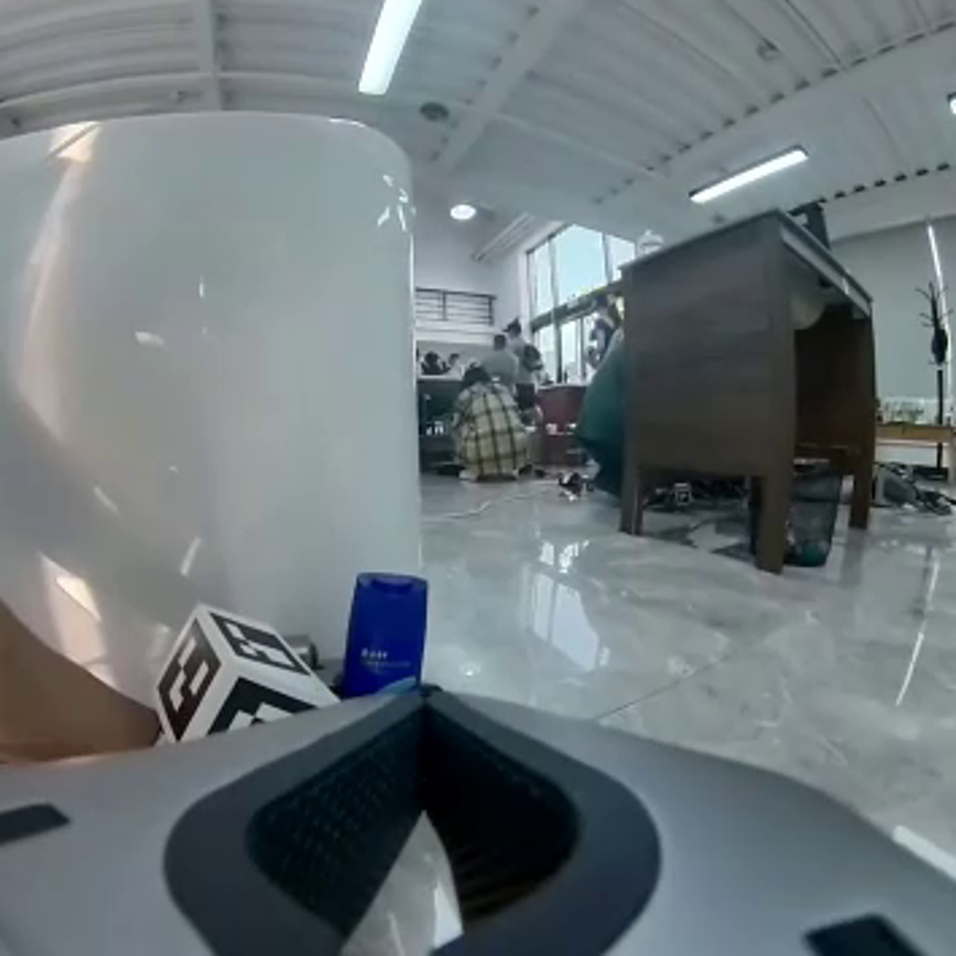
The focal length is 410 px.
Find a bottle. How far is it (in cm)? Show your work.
Pixel: (384, 633)
Endpoints: (347, 632), (425, 640)
Apparent span = sqrt((425 - 347)^2 + (640 - 632)^2) = 78 px
Physical span ≈ 5.6 cm
Depth = focal length * physical span / apparent span = 410 * 5.6 / 78 = 29.4 cm
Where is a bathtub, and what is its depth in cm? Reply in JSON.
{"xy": [176, 384], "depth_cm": 30.5}
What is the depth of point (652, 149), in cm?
295.6
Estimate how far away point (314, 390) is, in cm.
34.1
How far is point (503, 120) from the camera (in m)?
2.825
